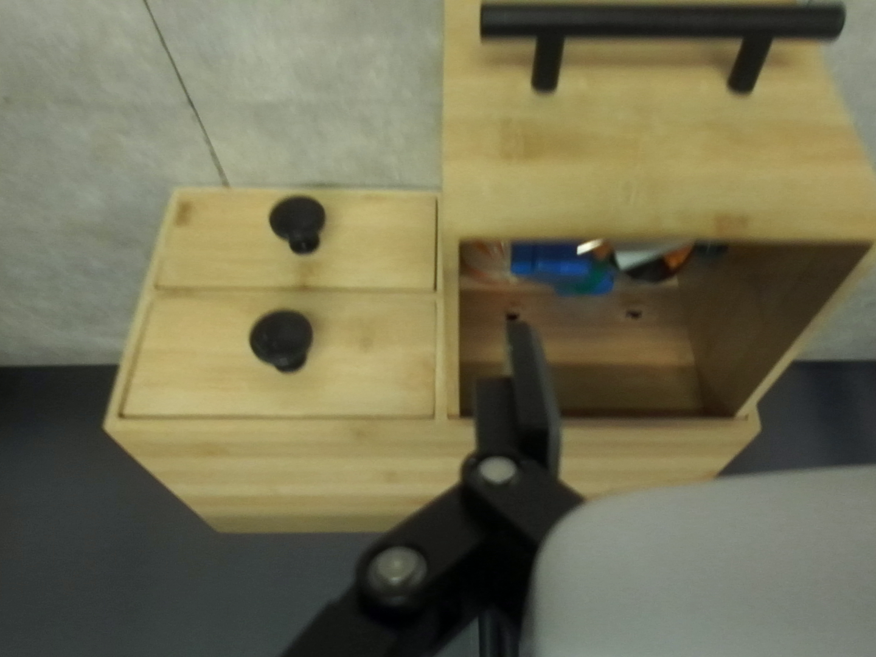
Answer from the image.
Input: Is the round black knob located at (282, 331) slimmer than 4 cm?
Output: yep
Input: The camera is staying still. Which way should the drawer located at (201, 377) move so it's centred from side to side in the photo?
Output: right
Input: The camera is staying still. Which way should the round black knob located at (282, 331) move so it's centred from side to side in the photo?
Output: right
